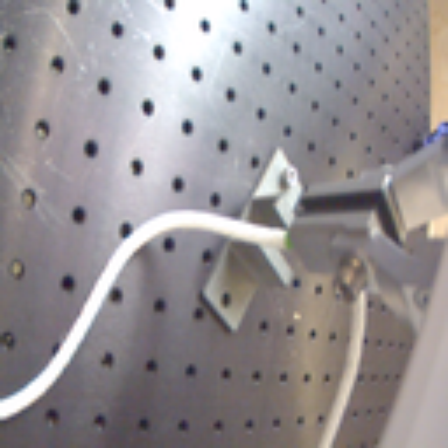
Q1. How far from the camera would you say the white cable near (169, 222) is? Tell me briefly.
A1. Estimated at 0.174m.

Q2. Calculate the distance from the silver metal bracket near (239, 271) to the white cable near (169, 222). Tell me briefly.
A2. Approximately 0.055m.

